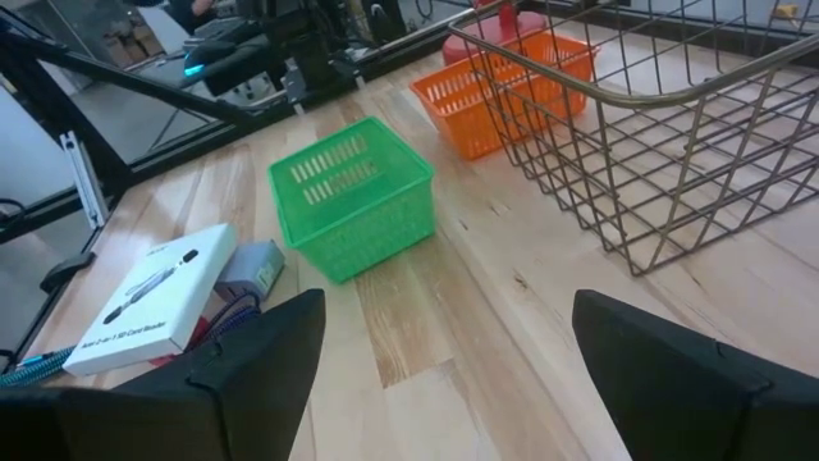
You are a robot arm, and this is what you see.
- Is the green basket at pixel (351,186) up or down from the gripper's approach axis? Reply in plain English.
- Go down.
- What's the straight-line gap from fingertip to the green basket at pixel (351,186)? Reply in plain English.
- It measures 32.0cm.
